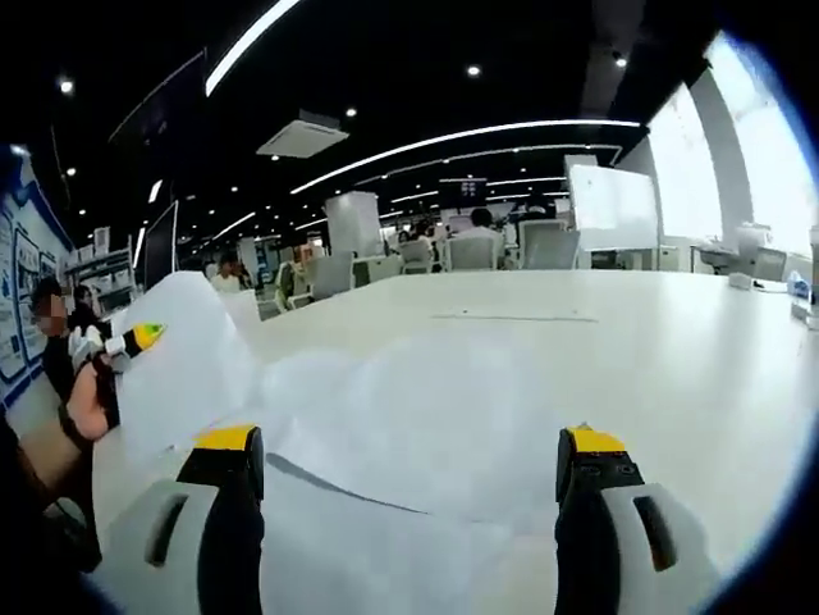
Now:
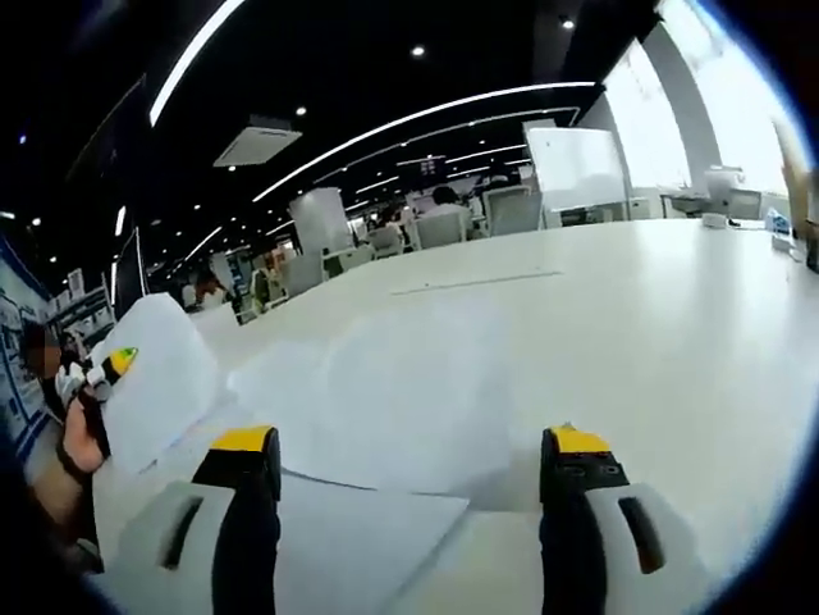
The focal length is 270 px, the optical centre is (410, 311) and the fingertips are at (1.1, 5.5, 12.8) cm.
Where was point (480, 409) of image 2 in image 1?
[510, 441]
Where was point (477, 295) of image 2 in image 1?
[513, 330]
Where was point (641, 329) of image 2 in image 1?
[661, 384]
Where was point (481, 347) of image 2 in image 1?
[513, 381]
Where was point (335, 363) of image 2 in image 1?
[369, 377]
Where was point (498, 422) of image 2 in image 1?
[526, 455]
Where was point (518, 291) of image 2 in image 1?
[552, 332]
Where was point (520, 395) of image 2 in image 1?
[549, 433]
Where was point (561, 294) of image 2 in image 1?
[589, 337]
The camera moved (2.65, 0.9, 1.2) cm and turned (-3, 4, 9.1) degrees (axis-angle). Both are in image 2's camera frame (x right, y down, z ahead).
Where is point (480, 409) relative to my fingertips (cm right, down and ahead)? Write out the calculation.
Match in image 1: (510, 441)
Lens distortion: too large to triangulate
Depth by eye ≈ 15.5 cm
Right of the camera ≈ 4.3 cm
Down from the camera ≈ 6.0 cm
Offset = (right, down, depth) - fingertips = (4.3, 6.0, 15.5) - (1.1, 5.5, 12.8) = (3.2, 0.5, 2.7) cm
If I closed now, would that point be between the fingertips? no
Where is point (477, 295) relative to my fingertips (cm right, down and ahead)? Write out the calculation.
Match in image 1: (513, 330)
Lens distortion: too large to triangulate
Depth by eye ≈ 36.3 cm
Right of the camera ≈ 9.3 cm
Down from the camera ≈ -2.2 cm
Offset = (right, down, depth) - fingertips = (9.3, -2.2, 36.3) - (1.1, 5.5, 12.8) = (8.2, -7.7, 23.5) cm
If I closed now, would that point be between the fingertips? no
